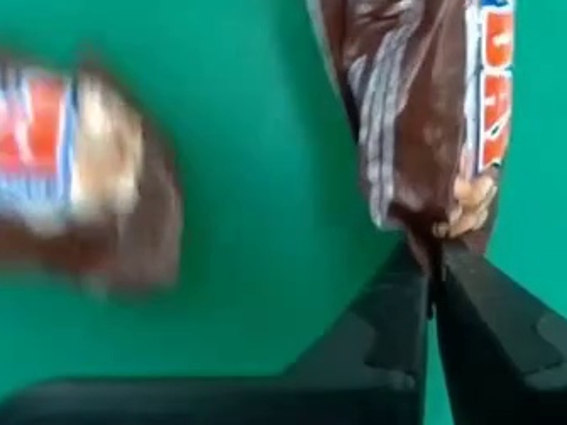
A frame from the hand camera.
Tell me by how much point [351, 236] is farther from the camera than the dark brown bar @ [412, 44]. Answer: around 0.02 m
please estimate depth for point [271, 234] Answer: around 0.12 m
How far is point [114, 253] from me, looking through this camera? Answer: around 0.09 m
